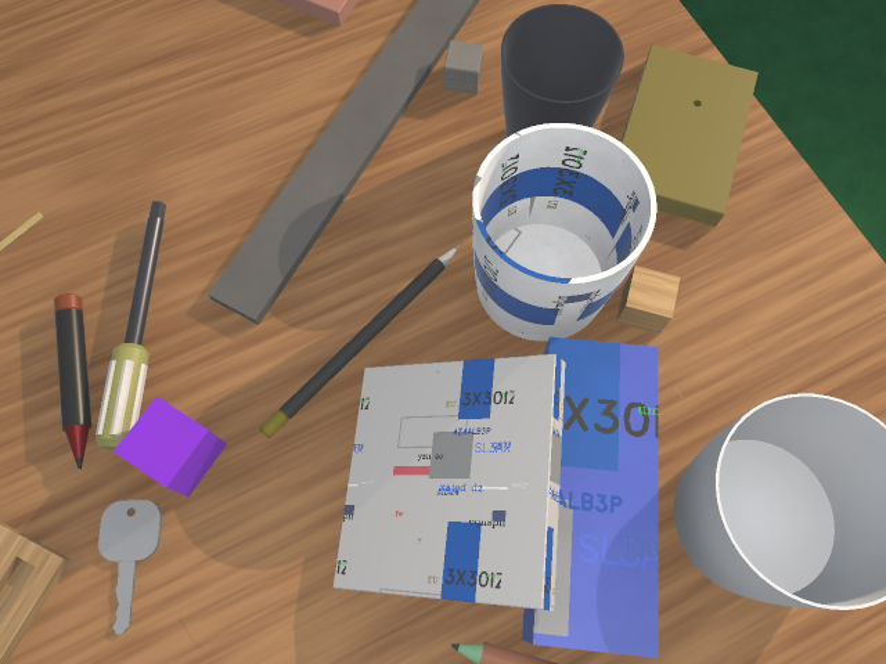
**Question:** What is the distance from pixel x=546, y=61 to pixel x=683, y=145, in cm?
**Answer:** 8.9

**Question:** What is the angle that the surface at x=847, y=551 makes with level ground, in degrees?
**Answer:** 84

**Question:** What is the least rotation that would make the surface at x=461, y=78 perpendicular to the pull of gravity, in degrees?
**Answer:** 90

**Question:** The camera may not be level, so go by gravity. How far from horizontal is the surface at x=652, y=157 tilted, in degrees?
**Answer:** 0

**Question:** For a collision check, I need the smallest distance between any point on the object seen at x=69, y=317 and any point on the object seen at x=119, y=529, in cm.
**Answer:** 2.3

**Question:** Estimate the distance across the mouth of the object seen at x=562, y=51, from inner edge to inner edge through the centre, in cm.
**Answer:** 5.7

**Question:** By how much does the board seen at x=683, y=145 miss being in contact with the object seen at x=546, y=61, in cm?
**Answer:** 2.0

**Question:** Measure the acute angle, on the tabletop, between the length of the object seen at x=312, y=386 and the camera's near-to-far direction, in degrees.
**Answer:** 43

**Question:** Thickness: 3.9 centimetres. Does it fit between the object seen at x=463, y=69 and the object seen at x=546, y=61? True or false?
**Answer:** false

